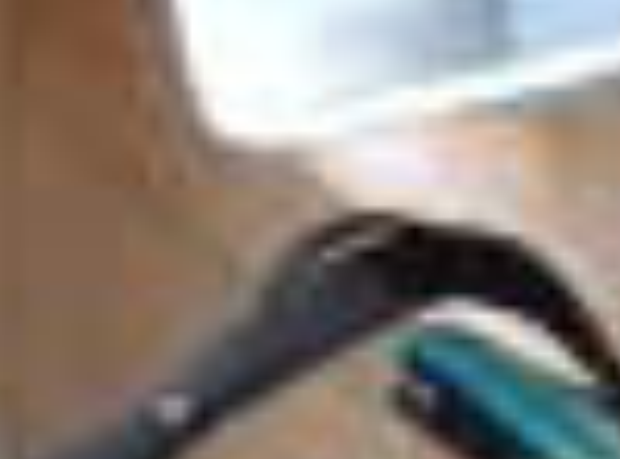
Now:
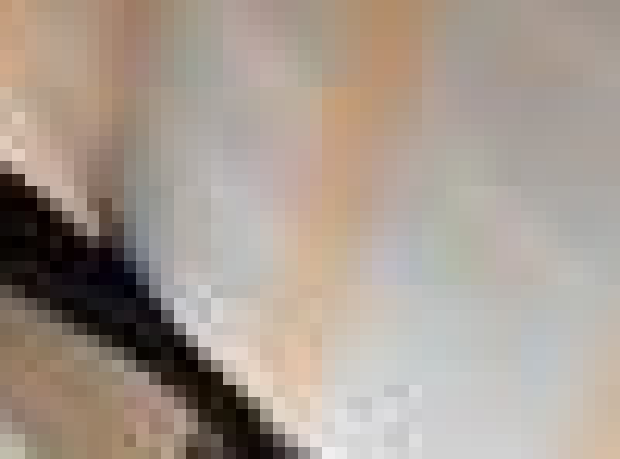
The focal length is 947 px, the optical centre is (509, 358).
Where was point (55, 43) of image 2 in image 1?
out of view
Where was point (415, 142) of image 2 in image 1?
out of view
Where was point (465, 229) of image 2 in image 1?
out of view
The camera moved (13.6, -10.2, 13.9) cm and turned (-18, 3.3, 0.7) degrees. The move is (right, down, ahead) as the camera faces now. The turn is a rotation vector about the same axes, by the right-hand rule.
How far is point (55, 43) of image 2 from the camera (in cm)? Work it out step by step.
Same point in image 1: out of view, so can't triangulate
Estimated depth ≈ 20.9 cm
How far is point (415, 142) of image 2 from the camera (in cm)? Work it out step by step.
Same point in image 1: out of view, so can't triangulate
Estimated depth ≈ 15.0 cm
